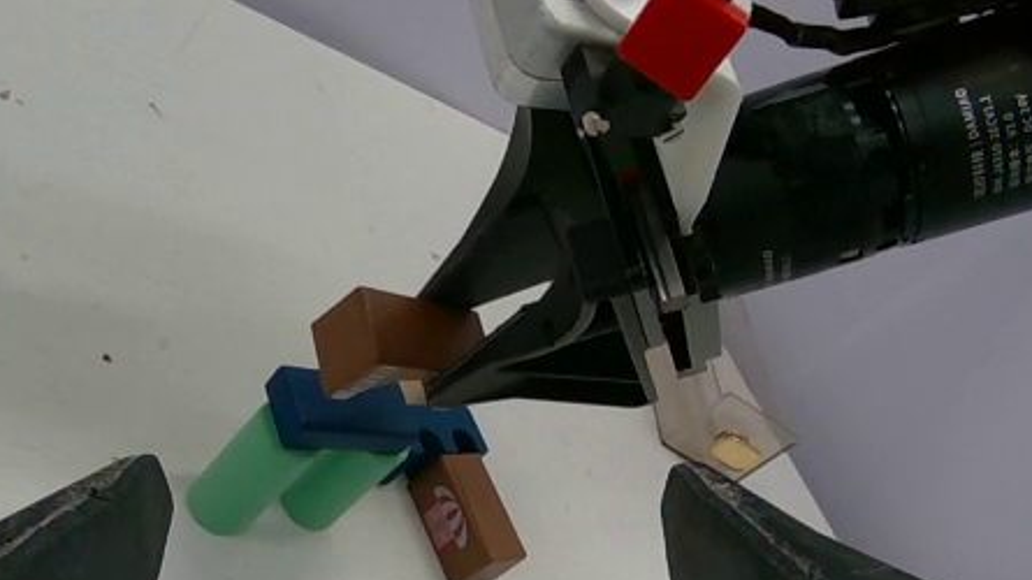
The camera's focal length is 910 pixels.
the brown block @ (453, 495) width estimate	3.9 cm
the brown block @ (453, 495) max extent	6.3 cm
depth of the brown block @ (453, 495)	44.7 cm
